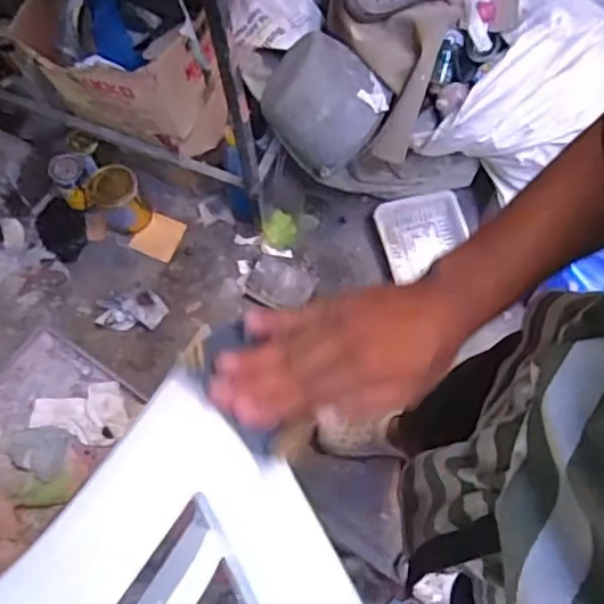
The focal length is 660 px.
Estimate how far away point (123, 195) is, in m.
1.458
